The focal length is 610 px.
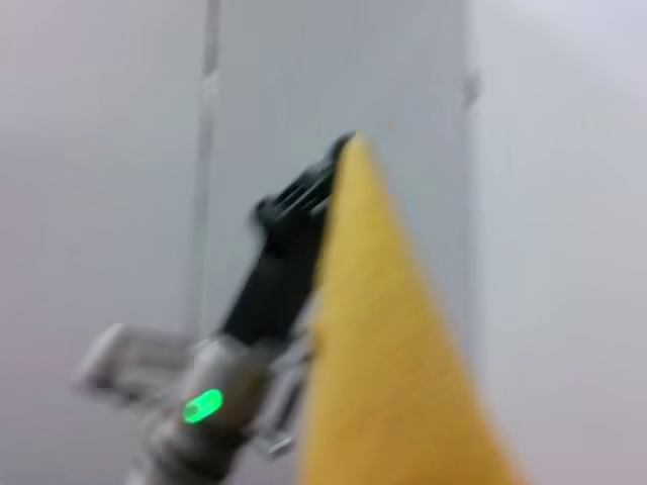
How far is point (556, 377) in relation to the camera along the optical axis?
801 millimetres

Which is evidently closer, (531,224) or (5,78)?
(5,78)

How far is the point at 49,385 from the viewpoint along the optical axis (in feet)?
2.23

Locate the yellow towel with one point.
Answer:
(385, 334)

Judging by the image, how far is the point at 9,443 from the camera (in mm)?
653

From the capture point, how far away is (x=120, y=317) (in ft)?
2.37

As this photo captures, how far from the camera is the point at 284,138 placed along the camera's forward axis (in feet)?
2.71

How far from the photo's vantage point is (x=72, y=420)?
2.230ft

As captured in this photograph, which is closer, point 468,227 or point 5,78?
point 5,78

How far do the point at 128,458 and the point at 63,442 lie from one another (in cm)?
7.4

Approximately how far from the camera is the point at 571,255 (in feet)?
2.61

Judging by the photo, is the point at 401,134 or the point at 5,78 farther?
the point at 401,134

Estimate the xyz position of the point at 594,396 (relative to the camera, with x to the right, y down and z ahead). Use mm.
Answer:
(318, 184, 743)

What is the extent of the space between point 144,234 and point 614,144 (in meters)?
0.58

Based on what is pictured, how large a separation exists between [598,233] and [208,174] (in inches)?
19.39

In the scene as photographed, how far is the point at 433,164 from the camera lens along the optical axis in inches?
36.35

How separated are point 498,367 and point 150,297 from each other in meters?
0.50

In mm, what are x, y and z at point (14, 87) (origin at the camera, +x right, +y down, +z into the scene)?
(-372, -185, 728)
